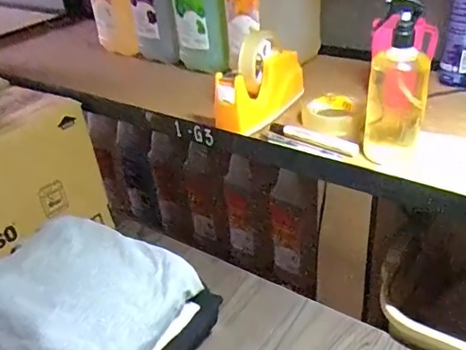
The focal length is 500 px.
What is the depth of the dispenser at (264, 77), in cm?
77.8
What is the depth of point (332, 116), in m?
0.770
